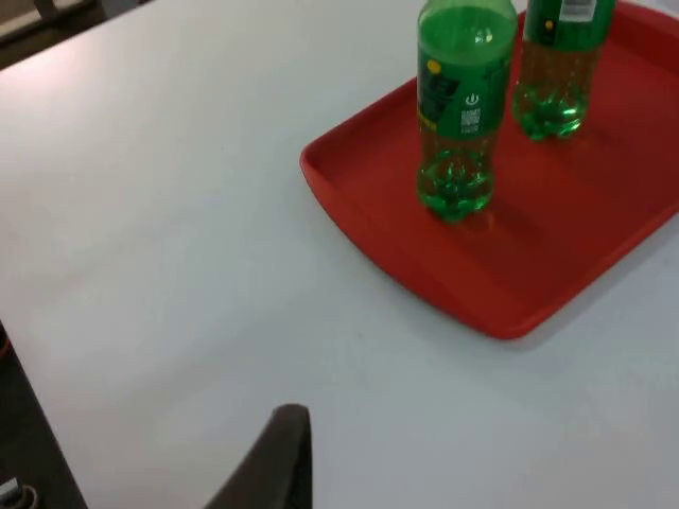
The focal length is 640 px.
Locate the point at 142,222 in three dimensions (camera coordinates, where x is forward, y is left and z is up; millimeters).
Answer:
(566, 170, 45)

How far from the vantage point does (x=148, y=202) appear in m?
0.58

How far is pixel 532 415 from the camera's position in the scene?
433 millimetres

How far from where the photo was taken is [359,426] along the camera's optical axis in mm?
440

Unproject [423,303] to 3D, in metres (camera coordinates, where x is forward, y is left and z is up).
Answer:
(0.490, -0.065, -0.023)

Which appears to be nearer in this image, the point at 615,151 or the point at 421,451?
the point at 421,451

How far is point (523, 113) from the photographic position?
1.850ft

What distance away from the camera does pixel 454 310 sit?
0.47 metres

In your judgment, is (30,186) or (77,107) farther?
(77,107)

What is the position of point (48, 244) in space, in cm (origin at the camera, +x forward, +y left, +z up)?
(56.1, 25.0, 2.5)

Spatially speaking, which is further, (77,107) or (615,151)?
(77,107)

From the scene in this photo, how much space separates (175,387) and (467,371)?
0.21 m

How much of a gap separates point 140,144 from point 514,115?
35.0cm

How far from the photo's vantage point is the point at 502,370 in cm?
45.3

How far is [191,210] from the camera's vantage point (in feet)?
1.86

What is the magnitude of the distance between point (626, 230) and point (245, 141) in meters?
0.34

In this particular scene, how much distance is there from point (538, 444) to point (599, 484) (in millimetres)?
42

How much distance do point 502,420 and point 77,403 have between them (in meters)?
0.30

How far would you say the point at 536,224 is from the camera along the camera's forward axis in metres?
0.52

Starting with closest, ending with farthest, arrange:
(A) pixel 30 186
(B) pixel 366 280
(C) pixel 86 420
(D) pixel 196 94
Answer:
(C) pixel 86 420 → (B) pixel 366 280 → (A) pixel 30 186 → (D) pixel 196 94

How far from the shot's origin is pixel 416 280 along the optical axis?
0.49m

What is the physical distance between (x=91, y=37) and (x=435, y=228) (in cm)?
47.0

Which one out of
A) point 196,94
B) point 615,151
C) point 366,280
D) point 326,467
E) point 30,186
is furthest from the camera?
point 196,94
